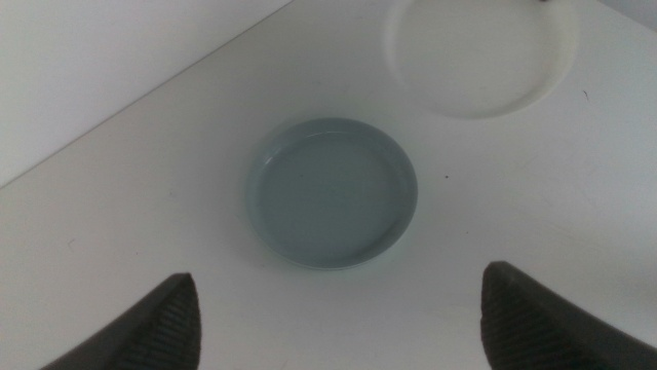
Question: How far from the tips of my gripper is the grey bowl @ (x=332, y=184) (metres)?
Answer: 0.417 m.

